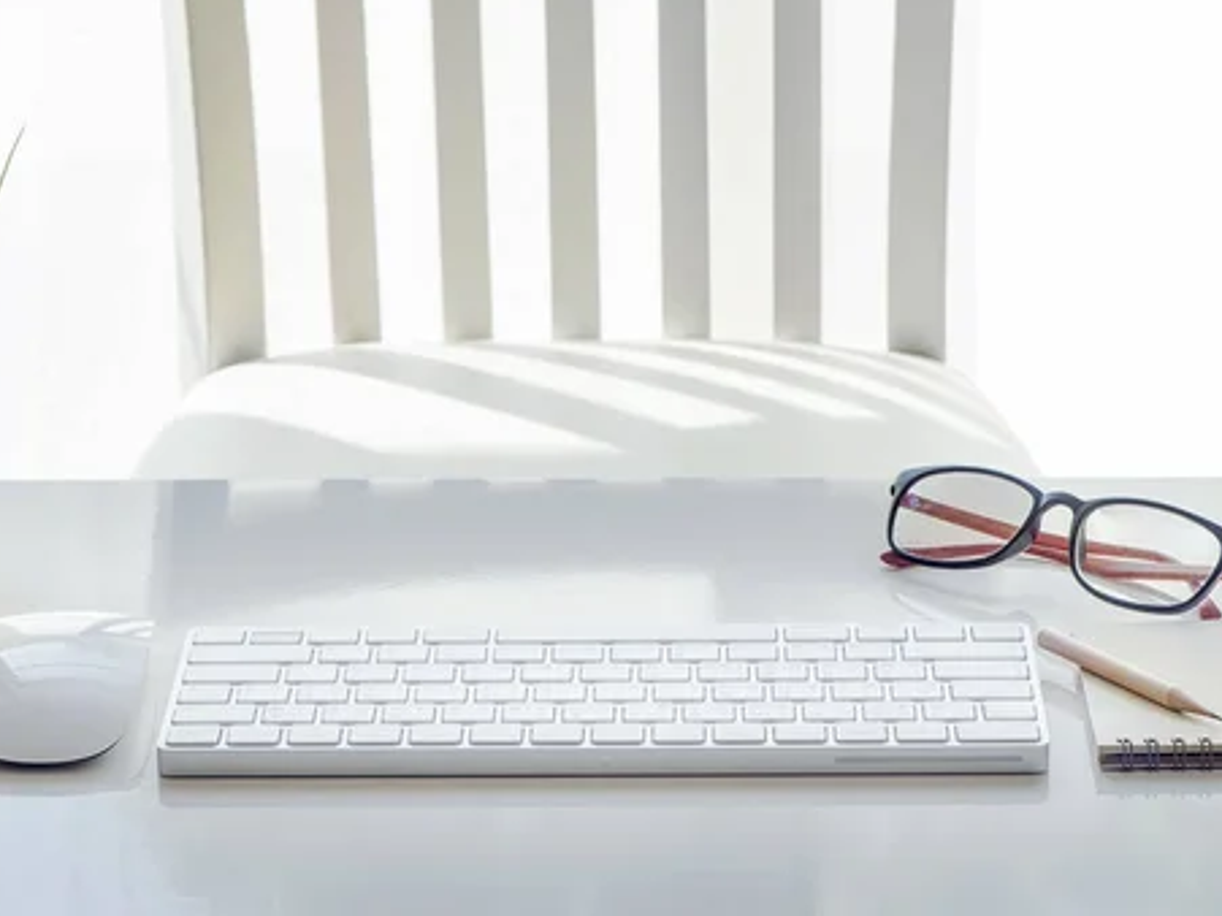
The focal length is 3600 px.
Question: Need depth of the eyeglasses at (1090, 546) from the camera. No need to be exact.
Answer: 1262 mm

Question: Find the real distance, not the image one, between the eyeglasses at (1090, 546) and the white keyboard at (605, 705). No need to be exact.
Answer: 211 mm

Question: Depth estimate for the notebook page at (1209, 678), please. No need to be exact.
Answer: 1164 mm

Question: What is the real-world size of the white keyboard at (605, 705) at its longest? No need to be exact.
Answer: 279 mm

